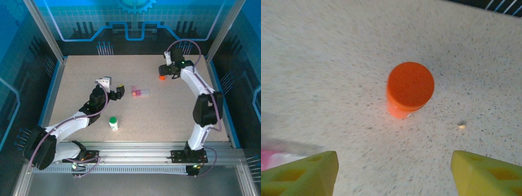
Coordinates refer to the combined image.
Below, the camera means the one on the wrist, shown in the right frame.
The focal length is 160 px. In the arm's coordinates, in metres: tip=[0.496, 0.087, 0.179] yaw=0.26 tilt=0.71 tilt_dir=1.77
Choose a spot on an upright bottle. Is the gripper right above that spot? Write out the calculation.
Upright bottle: pixel (410, 85)
Going straight down, the gripper lands at: (388, 147)
Gap right in the picture ≈ 0.021 m
Gap up in the picture ≈ 0.067 m
Picture right, in the arm's axes = (cos(yaw), sin(yaw)) = (cos(0.26), sin(0.26)) = (0.966, 0.257)
Picture up, in the arm's axes = (-sin(yaw), cos(yaw)) = (-0.257, 0.966)
Move = gap right * picture right + gap up * picture up = 0.021 * (0.966, 0.257) + 0.067 * (-0.257, 0.966) = (0.003, 0.070) m
New position = tip + move = (0.496, 0.087) + (0.003, 0.070) = (0.499, 0.157) m
Distance to move = sqrt(0.003^2 + 0.070^2) = 0.070 m
Lined up (within 0.02 m)? 0.070 >= 0.02, so no
